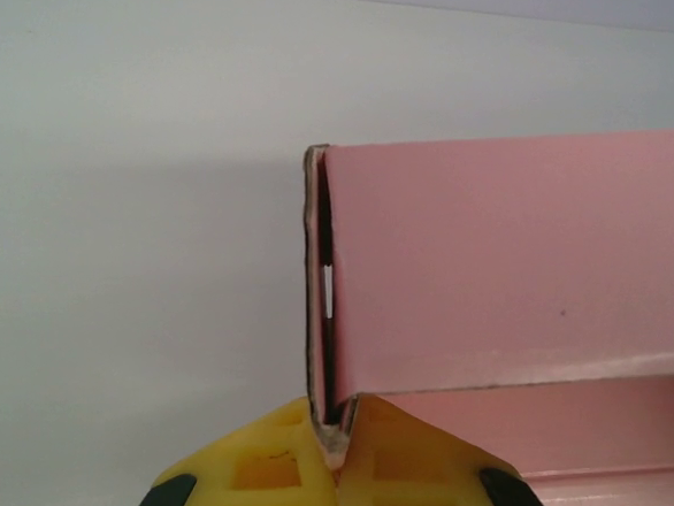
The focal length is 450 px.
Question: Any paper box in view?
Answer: yep

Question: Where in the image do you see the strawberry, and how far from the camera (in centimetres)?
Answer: no strawberry visible

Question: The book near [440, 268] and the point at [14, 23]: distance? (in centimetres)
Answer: not in the image

